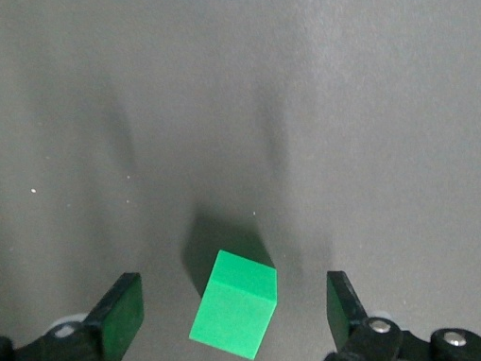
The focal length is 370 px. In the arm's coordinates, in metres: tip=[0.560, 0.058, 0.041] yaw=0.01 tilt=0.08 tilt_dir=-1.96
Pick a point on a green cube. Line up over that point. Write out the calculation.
Green cube: at (237, 308)
Going straight down, the gripper lands at: (237, 287)
Error right in the image: about 0.000 m
Error up in the image: about -0.010 m
Image right, in the arm's axes = (cos(yaw), sin(yaw)) = (cos(0.01), sin(0.01)) = (1.000, 0.010)
Image up, in the arm's axes = (-sin(yaw), cos(yaw)) = (-0.010, 1.000)
Move = error right * image right + error up * image up = 0.000 * (1.000, 0.010) + (-0.010) * (-0.010, 1.000) = (0.000, -0.010) m
Goal = tip + move = (0.560, 0.058) + (0.000, -0.010) = (0.560, 0.048) m
Length of the move = sqrt(0.000^2 + (-0.010)^2) = 0.010 m
Lined up before moving (within 0.02 m)? 0.010 < 0.02, so yes
